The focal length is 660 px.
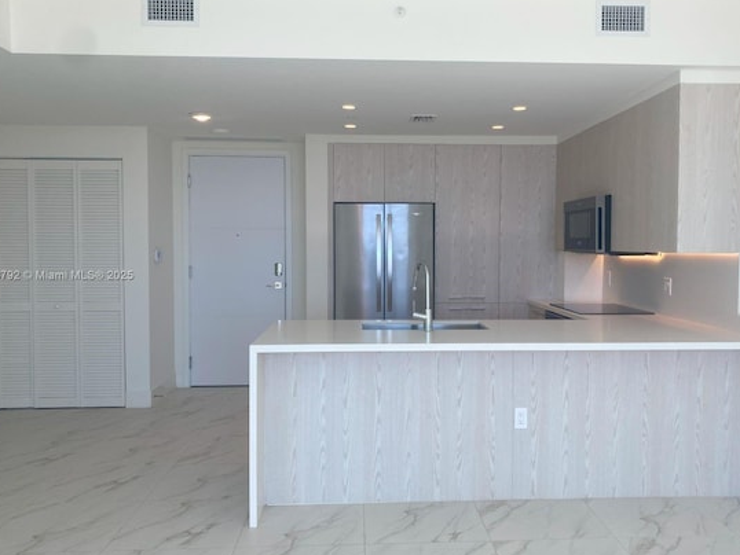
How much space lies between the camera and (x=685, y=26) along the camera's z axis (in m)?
3.26

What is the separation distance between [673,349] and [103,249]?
4411 mm

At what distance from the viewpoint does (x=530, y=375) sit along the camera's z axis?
348 centimetres

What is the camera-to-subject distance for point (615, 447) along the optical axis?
11.4ft

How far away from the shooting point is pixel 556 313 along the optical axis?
487cm

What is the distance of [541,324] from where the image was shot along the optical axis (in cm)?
382

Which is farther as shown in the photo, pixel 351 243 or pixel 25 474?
pixel 351 243

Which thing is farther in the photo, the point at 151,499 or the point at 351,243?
the point at 351,243

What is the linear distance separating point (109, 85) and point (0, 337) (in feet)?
9.07

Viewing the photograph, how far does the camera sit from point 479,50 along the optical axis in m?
3.23

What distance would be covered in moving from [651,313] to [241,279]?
3670mm

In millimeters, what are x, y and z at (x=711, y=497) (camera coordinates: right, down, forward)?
(1828, 1181, 3440)

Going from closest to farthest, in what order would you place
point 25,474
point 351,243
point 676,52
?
point 676,52 < point 25,474 < point 351,243

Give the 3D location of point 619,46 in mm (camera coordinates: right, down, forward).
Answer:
(1258, -1167, 3254)

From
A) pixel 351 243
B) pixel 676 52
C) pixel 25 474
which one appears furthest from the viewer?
pixel 351 243

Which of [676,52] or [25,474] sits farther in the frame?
[25,474]

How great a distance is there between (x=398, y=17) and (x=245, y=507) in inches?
102

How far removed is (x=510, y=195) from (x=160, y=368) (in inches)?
136

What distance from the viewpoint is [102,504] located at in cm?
350

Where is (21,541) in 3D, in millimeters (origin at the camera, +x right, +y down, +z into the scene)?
(-1589, 1209, 3071)

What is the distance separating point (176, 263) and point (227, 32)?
3.42 meters

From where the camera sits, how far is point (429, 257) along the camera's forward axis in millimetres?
5472

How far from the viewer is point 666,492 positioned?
11.4 feet
